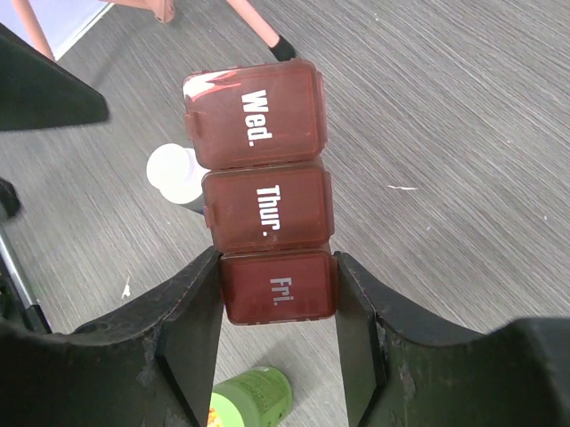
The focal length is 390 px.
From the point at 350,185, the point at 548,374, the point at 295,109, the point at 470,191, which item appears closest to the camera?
the point at 548,374

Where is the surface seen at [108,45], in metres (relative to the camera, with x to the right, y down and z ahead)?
(-0.222, -0.211, 0.481)

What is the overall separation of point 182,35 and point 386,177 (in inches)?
11.59

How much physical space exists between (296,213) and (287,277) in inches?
0.88

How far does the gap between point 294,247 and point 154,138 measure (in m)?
0.352

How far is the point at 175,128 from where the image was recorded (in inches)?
16.70

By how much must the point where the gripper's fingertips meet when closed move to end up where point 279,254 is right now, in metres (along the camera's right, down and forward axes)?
(0.001, -0.004, -0.024)

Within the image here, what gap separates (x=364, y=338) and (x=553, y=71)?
34.8cm

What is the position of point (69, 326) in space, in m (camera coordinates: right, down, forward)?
(-0.232, 0.122, 0.411)

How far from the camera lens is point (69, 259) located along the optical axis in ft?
1.409

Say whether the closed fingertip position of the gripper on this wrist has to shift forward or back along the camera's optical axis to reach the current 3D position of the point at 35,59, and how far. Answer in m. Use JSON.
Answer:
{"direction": "forward", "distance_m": 0.022}

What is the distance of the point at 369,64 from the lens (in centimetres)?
37.3

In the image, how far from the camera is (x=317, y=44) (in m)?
0.395

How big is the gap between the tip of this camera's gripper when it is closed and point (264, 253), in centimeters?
2.4

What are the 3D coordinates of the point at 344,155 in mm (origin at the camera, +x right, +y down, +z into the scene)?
(56, -55, 362)

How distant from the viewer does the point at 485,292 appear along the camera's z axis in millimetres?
304

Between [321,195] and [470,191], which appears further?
[470,191]

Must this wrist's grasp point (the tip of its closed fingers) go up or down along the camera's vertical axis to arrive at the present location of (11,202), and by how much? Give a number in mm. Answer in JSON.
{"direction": "up", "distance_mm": 21}

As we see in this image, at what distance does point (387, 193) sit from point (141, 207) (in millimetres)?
258

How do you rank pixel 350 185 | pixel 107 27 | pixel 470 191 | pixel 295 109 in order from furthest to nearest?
pixel 107 27
pixel 350 185
pixel 470 191
pixel 295 109

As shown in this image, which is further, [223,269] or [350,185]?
[350,185]

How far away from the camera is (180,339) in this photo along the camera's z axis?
0.279 feet

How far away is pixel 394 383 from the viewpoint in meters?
0.067

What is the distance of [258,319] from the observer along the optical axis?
5.19 inches

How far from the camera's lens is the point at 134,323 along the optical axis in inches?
3.06

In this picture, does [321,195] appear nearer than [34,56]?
Yes
